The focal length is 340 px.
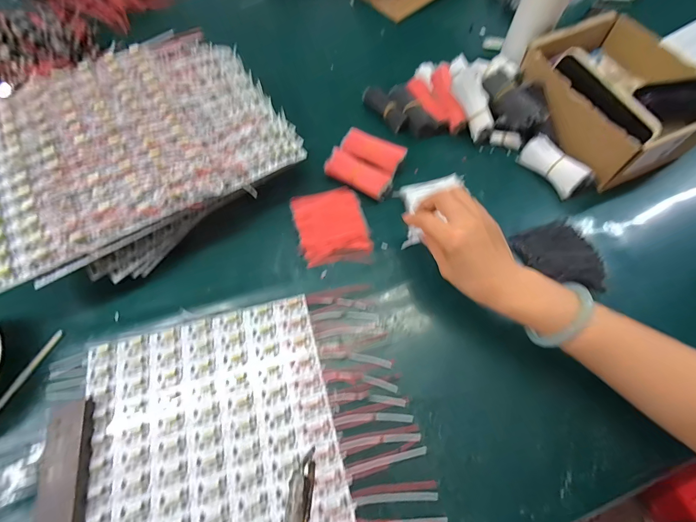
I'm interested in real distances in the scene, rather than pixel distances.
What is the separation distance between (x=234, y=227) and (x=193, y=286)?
100 mm

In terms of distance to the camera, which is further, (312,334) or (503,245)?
(312,334)

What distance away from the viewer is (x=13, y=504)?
12.46 inches

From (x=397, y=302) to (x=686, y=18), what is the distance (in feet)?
4.079

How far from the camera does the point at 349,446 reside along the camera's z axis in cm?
33.3

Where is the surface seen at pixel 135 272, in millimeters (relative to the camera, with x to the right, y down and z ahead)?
(-247, 13, 395)

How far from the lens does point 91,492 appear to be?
314 millimetres

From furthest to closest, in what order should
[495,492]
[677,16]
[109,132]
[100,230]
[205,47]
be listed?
[677,16] → [205,47] → [109,132] → [100,230] → [495,492]

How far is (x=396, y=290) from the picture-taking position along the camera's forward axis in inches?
16.06

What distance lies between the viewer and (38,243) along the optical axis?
1.132ft

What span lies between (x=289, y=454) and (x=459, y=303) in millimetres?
241

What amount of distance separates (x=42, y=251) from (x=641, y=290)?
680 millimetres

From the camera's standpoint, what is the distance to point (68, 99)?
0.428m

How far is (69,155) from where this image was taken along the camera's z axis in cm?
39.3

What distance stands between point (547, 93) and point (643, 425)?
418mm

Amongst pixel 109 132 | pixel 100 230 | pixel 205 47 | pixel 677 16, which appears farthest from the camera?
pixel 677 16

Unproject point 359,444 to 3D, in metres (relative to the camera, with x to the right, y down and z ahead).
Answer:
(0.011, 0.180, 0.333)

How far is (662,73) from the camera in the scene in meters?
0.467

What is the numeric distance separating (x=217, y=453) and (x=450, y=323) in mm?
275

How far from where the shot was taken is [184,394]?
35.4 cm

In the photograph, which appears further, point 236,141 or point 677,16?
point 677,16

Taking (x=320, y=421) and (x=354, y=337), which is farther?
(x=354, y=337)

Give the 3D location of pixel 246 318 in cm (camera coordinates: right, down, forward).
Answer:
(-11.6, 6.6, 39.0)
